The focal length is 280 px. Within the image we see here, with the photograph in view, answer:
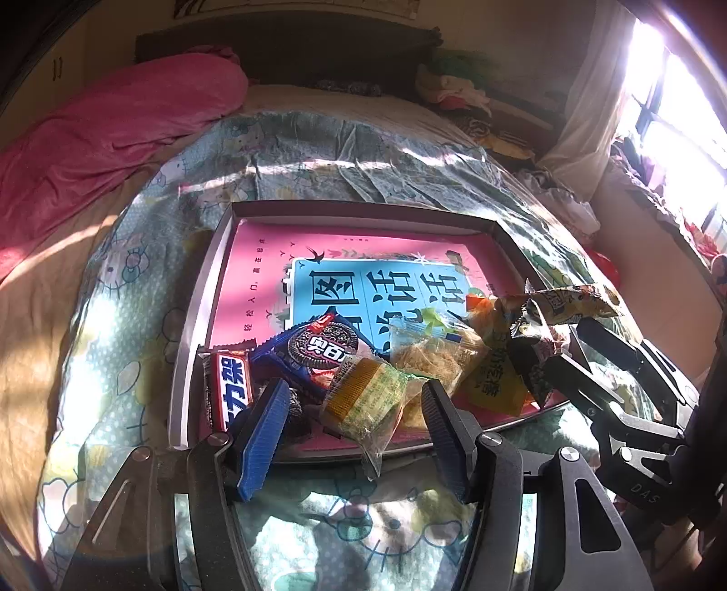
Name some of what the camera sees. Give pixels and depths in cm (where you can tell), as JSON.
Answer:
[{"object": "shallow box", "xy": [364, 212], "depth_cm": 27.7}, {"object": "clear-wrapped cake", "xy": [364, 400]}]

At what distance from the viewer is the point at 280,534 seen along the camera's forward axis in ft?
0.36

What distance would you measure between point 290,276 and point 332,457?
15.4cm

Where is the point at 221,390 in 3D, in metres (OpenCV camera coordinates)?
(-0.076, 0.044, 0.139)

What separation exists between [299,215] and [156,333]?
0.572 ft

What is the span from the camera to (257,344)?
0.605 ft

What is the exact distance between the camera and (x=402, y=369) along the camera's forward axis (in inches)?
5.76

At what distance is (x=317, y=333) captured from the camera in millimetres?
172

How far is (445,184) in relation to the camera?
444mm

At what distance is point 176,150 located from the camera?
430 mm

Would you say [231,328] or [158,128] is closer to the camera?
[231,328]

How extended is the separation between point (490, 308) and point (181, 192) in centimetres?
38.8

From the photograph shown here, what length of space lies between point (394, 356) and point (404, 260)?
0.13m

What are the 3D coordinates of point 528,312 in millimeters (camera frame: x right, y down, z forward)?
(114, 1, 163)

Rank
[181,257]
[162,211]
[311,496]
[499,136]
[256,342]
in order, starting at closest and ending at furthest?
[311,496] → [256,342] → [181,257] → [162,211] → [499,136]

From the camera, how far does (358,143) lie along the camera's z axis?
45.6 cm

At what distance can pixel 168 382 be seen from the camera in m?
0.14

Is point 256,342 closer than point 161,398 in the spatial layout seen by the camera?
No
